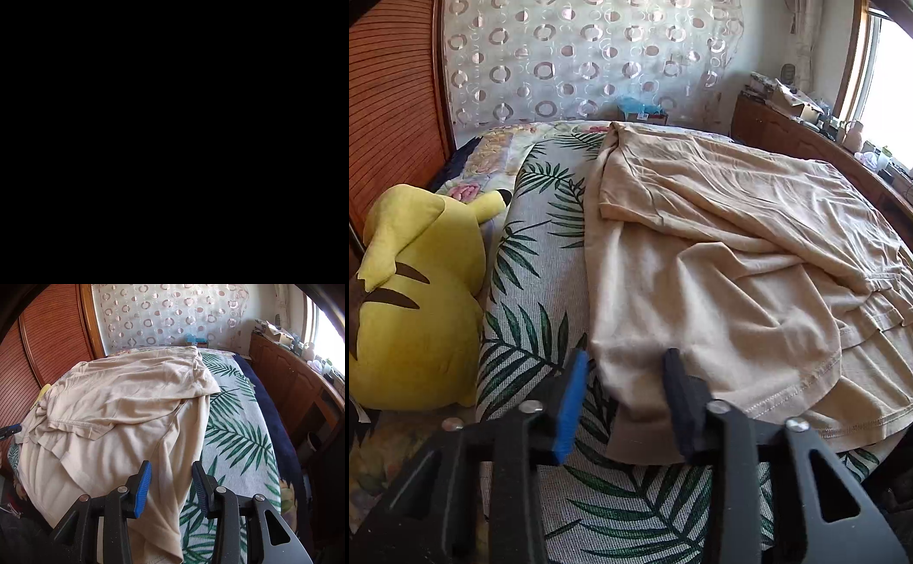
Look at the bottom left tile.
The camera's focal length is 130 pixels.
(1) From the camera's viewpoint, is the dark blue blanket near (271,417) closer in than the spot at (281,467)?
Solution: no
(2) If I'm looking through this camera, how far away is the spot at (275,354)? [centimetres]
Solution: 96.4 cm
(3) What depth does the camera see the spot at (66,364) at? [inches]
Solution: 29.5 in
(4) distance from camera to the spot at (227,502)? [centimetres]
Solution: 6.6 cm
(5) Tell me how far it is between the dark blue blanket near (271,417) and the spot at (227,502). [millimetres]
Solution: 730 mm
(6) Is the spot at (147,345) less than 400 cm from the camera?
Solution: yes
